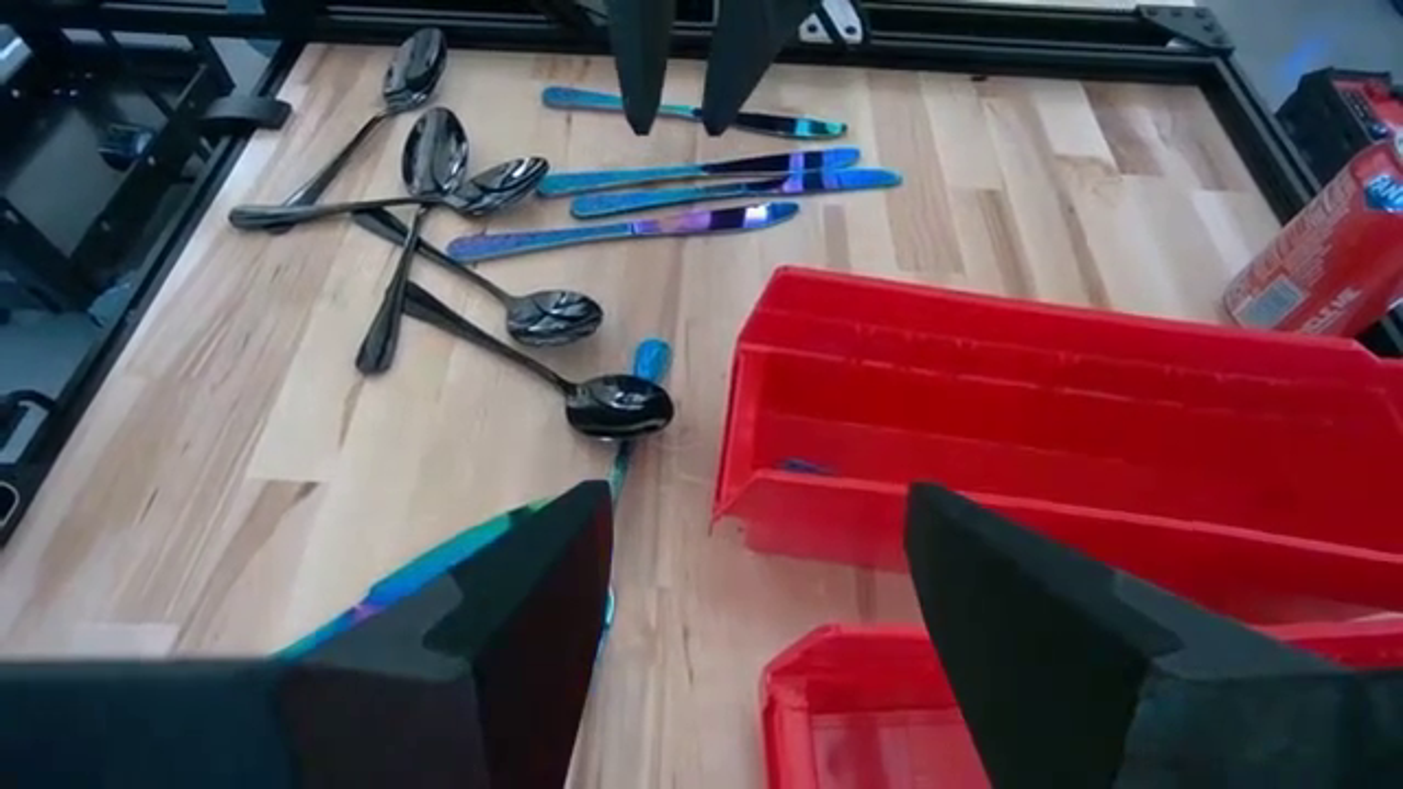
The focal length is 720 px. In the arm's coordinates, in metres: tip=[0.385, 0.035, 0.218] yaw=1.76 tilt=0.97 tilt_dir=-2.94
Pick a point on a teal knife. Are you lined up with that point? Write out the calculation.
Teal knife: pixel (610, 204)
Going straight down, the gripper lands at: (726, 751)
Error right in the image ≈ -0.072 m
Error up in the image ≈ 0.323 m
Image right, in the arm's axes = (cos(yaw), sin(yaw)) = (cos(1.76), sin(1.76)) = (-0.188, 0.982)
Image up, in the arm's axes = (-sin(yaw), cos(yaw)) = (-0.982, -0.188)
Move = error right * image right + error up * image up = -0.072 * (-0.188, 0.982) + 0.323 * (-0.982, -0.188) = (-0.304, -0.131) m
Target = tip + move = (0.385, 0.035) + (-0.304, -0.131) = (0.081, -0.096) m
Distance to move = sqrt((-0.304)^2 + (-0.131)^2) = 0.331 m
Lined up (within 0.02 m)? 0.331 >= 0.02, so no
